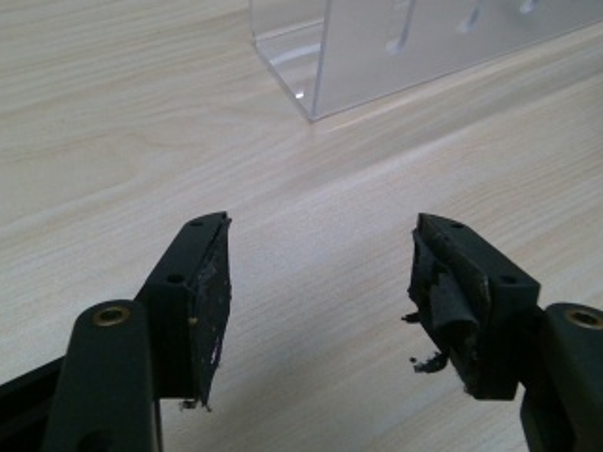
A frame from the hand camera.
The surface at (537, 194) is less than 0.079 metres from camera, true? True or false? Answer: false
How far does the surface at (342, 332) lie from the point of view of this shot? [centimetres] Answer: 14.5 centimetres or so.
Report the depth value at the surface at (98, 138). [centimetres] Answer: I'd say 18.0 centimetres.
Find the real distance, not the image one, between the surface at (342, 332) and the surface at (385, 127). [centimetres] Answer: I'd say 10.3 centimetres.
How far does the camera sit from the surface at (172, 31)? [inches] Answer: It's 8.8 inches away.
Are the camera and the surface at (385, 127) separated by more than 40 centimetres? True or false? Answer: false
